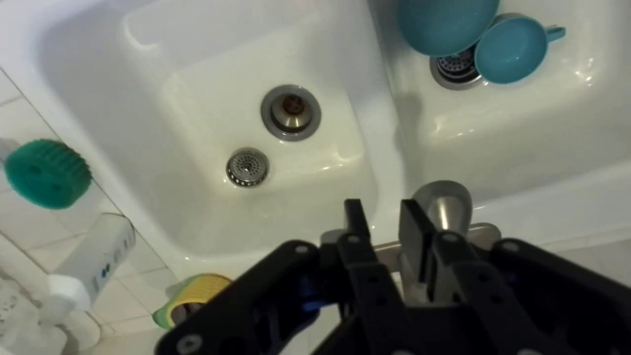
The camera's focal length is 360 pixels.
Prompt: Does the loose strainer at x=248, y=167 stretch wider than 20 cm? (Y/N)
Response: N.

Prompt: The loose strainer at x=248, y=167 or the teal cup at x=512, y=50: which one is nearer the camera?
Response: The teal cup.

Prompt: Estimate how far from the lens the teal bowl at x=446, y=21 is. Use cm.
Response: 53.9 cm.

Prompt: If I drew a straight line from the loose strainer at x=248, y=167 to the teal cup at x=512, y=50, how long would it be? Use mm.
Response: 509 mm.

